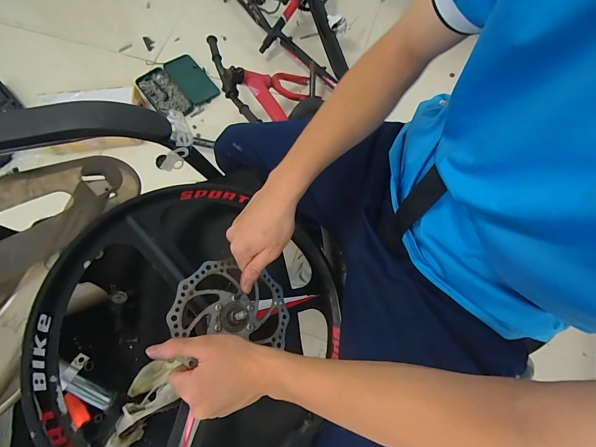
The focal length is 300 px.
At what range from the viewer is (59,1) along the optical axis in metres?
1.286

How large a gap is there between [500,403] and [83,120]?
1.639 feet

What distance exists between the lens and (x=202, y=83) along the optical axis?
1169mm

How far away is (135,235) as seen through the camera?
40.2 cm

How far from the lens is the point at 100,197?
0.440 metres

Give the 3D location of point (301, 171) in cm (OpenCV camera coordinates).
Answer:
(0.4, -6.0, 34.9)

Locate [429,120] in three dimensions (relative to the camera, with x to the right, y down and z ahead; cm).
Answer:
(19.7, -15.4, 44.8)

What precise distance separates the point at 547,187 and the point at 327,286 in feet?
1.174

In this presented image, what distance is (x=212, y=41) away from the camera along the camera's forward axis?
980mm

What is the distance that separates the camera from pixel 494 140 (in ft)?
0.885

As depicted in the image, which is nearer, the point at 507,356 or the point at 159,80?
the point at 507,356

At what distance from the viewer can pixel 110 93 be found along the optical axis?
107.0 centimetres

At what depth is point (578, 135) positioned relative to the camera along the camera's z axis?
20.4cm

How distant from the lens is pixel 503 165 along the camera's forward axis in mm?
266

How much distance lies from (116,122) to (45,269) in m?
0.207

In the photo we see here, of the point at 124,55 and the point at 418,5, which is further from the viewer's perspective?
the point at 124,55

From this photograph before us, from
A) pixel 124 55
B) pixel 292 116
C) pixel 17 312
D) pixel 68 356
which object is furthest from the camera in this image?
pixel 124 55

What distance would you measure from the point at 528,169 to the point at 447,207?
0.448ft

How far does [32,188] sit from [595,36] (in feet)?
1.892

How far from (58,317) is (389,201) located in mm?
464

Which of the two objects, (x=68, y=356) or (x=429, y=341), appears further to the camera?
(x=68, y=356)

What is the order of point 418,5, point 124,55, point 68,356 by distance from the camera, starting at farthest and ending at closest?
1. point 124,55
2. point 68,356
3. point 418,5

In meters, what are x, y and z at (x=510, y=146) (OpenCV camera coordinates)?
(0.180, -0.066, 0.253)
